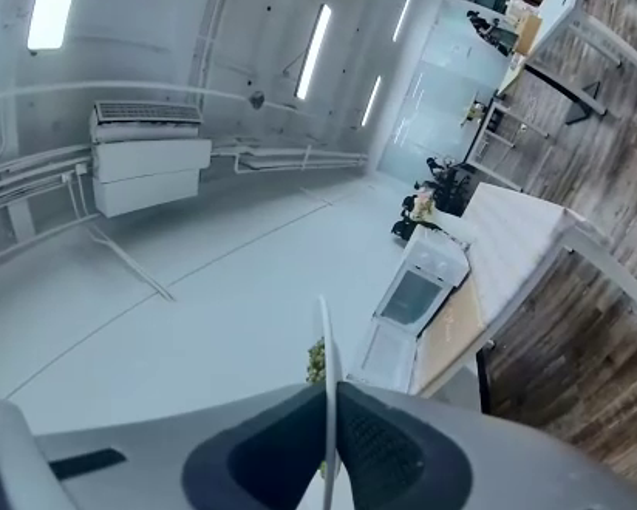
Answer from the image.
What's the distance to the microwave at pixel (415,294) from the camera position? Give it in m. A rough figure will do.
I'd say 0.98 metres.
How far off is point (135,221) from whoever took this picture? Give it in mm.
1731 millimetres, roughly.
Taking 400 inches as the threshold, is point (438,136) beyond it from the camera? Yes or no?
No
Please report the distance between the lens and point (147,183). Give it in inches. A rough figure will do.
It's roughly 60 inches from the lens.
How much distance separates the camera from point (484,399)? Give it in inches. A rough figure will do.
The camera is 45 inches from point (484,399).
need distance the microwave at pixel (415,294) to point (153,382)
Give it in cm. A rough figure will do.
Straight line: 121 centimetres.
